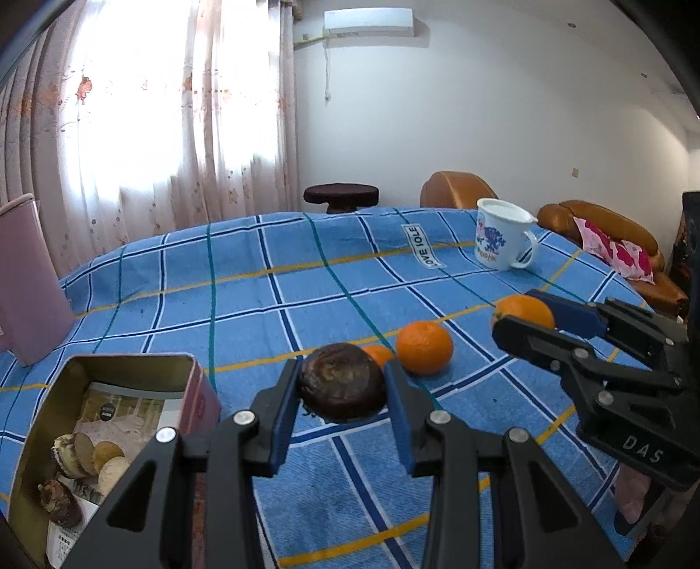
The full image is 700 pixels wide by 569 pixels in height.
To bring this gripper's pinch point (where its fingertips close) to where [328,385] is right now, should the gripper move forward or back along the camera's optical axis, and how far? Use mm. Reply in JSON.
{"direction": "back", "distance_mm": 30}

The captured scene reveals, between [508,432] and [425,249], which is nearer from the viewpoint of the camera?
[508,432]

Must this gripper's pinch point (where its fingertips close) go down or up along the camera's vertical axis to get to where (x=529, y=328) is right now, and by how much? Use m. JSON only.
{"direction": "up", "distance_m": 0.021}

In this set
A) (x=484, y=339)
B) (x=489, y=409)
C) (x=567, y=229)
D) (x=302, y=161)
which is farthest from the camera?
(x=302, y=161)

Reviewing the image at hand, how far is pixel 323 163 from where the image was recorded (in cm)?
230.5

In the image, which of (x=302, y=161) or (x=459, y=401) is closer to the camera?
(x=459, y=401)

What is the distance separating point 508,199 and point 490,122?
30.33 inches

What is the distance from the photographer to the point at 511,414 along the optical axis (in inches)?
6.29

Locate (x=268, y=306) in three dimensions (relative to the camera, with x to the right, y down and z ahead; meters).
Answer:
(-0.081, 0.008, 0.287)

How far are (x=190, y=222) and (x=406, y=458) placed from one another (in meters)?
1.448

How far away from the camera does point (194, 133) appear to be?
0.986 m

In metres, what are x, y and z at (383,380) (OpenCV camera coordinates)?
(0.018, 0.034, 0.108)

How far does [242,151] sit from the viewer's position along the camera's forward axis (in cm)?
151.8

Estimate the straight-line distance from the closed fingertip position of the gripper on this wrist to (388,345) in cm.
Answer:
11.3

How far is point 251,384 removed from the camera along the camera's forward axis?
0.639 ft

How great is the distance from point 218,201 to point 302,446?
1523 mm

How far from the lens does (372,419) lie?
0.557 feet

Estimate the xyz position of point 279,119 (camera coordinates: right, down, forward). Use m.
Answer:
(-0.516, -1.486, 1.807)

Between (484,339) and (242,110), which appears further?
(242,110)

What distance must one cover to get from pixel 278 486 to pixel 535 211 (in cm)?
293.9

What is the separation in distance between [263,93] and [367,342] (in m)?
2.151

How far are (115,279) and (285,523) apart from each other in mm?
394

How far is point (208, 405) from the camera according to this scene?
0.152m

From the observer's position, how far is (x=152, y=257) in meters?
0.318

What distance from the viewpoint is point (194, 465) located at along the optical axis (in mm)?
61

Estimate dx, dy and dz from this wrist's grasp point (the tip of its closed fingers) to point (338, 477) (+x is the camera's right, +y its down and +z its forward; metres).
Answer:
(-0.002, 0.071, 0.003)

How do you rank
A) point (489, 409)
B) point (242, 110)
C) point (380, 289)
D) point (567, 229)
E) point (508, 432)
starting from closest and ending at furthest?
point (508, 432)
point (489, 409)
point (380, 289)
point (242, 110)
point (567, 229)
